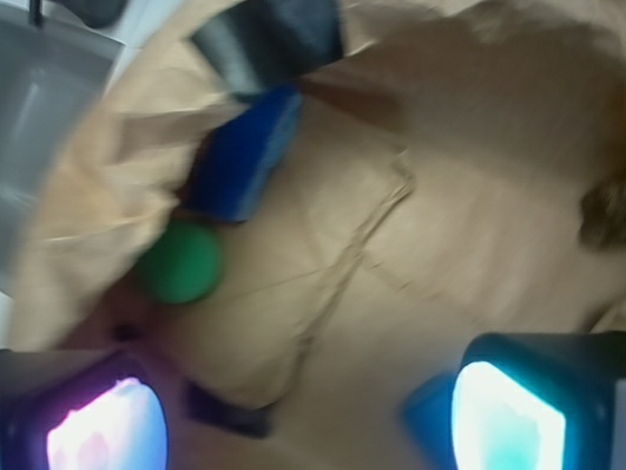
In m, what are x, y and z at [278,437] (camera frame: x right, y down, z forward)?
(-0.017, 0.100, 0.188)

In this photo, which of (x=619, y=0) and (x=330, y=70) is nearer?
(x=619, y=0)

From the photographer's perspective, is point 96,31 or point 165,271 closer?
point 165,271

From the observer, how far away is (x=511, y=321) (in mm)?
178

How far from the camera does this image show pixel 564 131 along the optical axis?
0.170 m

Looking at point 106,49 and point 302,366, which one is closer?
point 302,366

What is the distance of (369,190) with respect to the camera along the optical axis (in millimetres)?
187

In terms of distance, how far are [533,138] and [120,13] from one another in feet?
0.832

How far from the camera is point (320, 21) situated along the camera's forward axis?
0.097 meters

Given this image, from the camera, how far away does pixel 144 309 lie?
198mm

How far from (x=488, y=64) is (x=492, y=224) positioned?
70mm

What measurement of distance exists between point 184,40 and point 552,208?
0.169 meters

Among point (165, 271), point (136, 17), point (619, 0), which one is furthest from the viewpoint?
point (136, 17)

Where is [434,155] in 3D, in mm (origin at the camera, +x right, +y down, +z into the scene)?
(57, -38, 186)

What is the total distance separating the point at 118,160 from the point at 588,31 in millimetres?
127

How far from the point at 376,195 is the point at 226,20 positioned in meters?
0.112

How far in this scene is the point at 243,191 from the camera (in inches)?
7.18

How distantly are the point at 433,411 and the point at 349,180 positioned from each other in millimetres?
106

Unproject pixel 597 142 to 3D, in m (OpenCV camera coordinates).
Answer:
(0.124, -0.040, 0.167)

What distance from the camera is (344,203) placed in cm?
18.9

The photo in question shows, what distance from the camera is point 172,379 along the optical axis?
194 mm

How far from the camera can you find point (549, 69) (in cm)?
15.2

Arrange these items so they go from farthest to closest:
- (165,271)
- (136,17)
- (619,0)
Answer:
(136,17) → (165,271) → (619,0)
